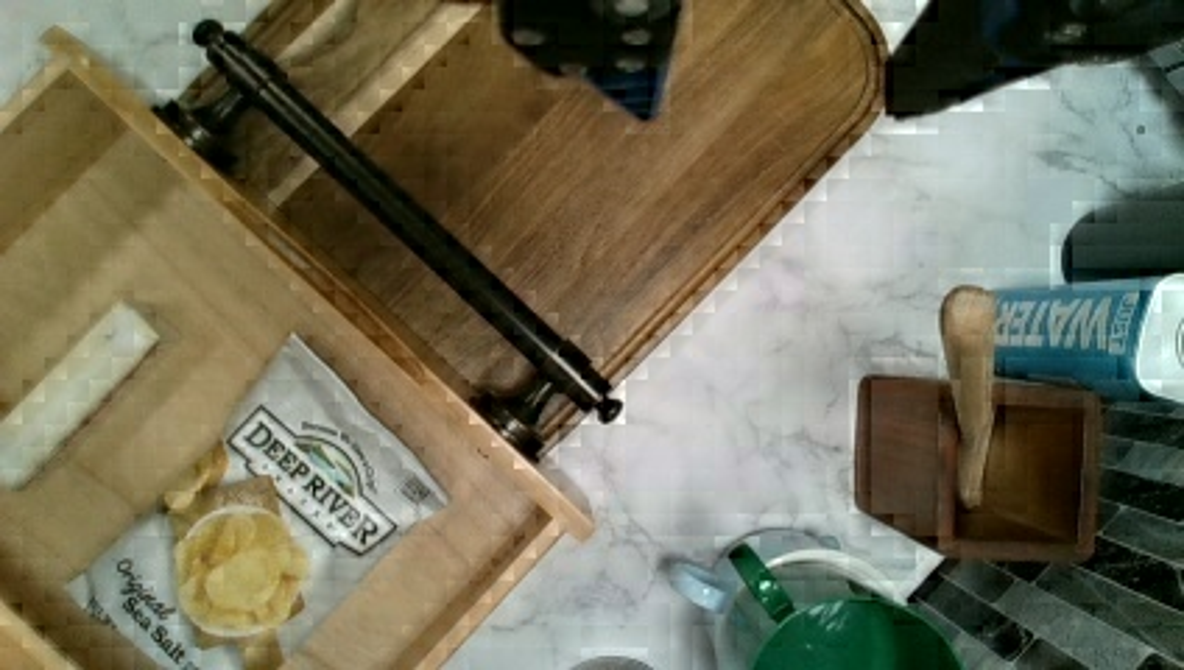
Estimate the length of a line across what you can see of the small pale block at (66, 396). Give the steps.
True size ≈ 3.0 cm
Opposite edges: (45, 376), (88, 416)
Size in the image = sqrt((88 - 45)^2 + (416 - 376)^2) = 59 px
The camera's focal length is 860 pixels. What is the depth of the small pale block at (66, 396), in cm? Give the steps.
Distance = focal length * true size / size in the image = 860 * 3.0 / 59 = 43.7 cm
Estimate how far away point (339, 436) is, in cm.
48.2
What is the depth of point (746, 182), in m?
0.54
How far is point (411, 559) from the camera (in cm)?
50.8
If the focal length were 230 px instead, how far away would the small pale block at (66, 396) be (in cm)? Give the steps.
Distance = focal length * true size / size in the image = 230 * 3.0 / 59 = 11.7 cm
